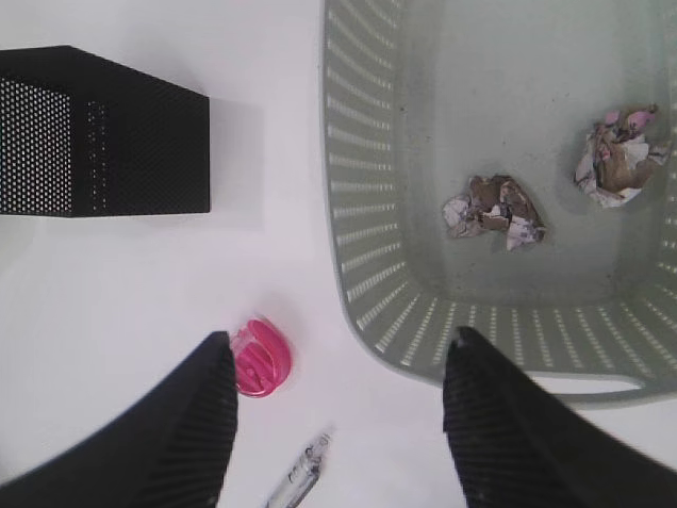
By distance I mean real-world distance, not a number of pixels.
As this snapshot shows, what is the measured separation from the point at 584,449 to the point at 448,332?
6.59 inches

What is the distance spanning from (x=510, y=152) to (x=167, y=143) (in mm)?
183

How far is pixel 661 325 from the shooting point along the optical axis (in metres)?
0.221

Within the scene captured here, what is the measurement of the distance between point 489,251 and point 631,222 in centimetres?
6.8

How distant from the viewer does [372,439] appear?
0.308 m

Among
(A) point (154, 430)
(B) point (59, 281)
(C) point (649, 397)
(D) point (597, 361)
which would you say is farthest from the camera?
(B) point (59, 281)

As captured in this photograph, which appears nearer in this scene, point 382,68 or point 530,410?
point 530,410

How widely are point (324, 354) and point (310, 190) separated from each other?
0.098m

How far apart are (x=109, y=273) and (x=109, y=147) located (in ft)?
0.449

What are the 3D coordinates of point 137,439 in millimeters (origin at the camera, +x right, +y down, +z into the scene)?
(-29, 27, 77)

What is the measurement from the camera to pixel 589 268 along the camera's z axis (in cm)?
26.4

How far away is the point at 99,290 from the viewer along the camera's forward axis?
0.358 metres

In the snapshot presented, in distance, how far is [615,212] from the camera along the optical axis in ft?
0.847

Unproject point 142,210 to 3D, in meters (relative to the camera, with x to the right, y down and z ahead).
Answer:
(-0.101, -0.023, 0.269)

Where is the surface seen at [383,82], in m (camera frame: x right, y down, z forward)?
(0.024, -0.090, 0.272)

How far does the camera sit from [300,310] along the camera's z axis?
12.41 inches

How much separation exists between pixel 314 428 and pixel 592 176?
20.7 centimetres

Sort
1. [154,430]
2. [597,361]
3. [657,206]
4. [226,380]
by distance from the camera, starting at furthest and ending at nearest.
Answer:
[657,206] → [597,361] → [226,380] → [154,430]

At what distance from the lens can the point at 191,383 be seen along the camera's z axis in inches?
3.66

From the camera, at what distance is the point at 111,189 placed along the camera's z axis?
0.247 meters

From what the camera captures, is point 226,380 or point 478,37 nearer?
point 226,380

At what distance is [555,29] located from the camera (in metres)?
0.260

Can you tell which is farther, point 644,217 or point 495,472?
point 644,217
